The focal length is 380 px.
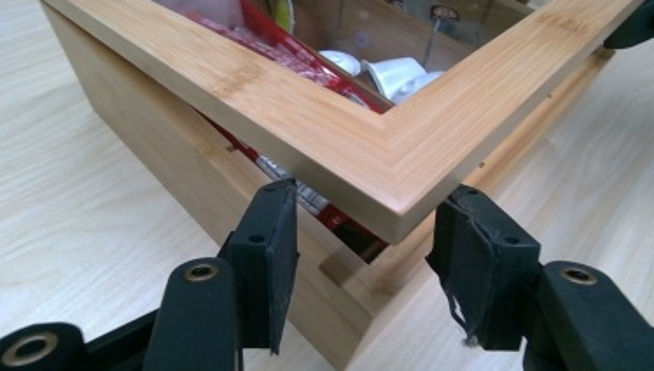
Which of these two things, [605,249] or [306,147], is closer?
[306,147]

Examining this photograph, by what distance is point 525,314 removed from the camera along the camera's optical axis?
0.236 feet

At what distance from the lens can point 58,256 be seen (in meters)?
0.19

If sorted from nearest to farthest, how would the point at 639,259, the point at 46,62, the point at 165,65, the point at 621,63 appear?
the point at 165,65
the point at 639,259
the point at 46,62
the point at 621,63

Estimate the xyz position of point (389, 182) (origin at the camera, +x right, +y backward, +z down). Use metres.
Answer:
(0.013, -0.081, -0.001)

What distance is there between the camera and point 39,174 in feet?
0.72

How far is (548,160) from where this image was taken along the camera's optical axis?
0.868ft

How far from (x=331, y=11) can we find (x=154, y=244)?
0.18 m

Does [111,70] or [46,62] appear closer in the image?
[111,70]

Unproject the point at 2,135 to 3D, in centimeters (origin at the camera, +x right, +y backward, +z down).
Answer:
(-19.8, -23.5, -3.0)

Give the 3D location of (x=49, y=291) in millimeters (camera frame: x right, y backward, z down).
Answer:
(-130, -179, 50)

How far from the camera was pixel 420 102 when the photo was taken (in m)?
0.10

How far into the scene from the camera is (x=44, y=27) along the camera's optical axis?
0.31 m

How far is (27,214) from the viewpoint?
20.3 cm

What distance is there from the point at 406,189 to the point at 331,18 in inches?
8.39

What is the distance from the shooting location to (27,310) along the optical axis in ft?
0.57

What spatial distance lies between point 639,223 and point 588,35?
0.537 ft

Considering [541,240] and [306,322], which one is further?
[541,240]

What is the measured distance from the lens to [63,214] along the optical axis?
0.20 metres

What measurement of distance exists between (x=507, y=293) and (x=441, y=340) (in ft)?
0.40

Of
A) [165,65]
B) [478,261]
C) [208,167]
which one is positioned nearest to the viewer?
[478,261]

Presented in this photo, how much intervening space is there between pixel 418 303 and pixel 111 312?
0.15m

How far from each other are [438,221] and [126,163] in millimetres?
202
